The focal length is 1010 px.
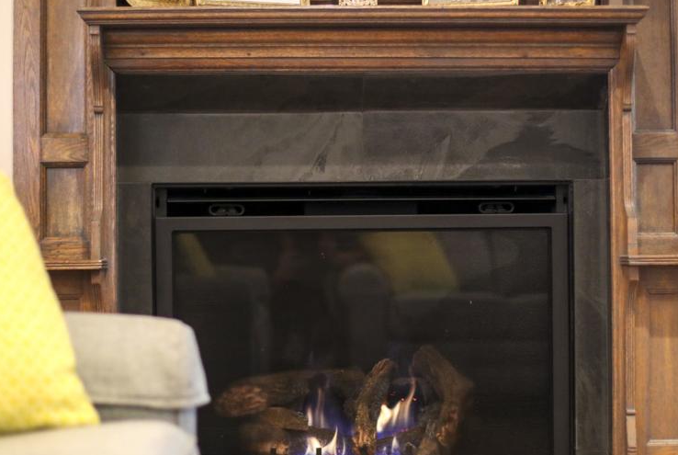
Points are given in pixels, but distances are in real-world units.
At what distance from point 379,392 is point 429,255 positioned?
339 millimetres

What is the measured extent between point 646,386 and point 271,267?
0.88 m

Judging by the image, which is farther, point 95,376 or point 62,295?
point 62,295

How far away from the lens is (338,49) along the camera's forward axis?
216cm

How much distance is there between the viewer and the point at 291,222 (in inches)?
90.4

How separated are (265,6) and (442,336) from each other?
843 mm

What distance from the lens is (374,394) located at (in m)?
2.35

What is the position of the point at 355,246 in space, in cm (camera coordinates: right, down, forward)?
(4, 4, 232)

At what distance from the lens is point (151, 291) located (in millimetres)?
2292

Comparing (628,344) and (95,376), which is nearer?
(95,376)

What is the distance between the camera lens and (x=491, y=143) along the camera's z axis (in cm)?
230

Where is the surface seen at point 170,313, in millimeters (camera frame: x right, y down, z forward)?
(-386, 198, 2306)

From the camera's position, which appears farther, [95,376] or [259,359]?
[259,359]

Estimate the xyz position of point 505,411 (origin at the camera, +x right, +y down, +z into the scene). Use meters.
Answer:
(0.39, 0.43, 2.34)

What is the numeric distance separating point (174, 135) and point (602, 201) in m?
0.98

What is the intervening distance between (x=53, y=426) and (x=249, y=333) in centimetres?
116

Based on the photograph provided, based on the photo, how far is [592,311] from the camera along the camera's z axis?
7.52 ft

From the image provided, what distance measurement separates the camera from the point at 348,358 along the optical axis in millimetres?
2333

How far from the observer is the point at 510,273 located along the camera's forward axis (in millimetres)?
2326

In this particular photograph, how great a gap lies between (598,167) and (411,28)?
0.54 m

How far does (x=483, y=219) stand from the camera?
231cm
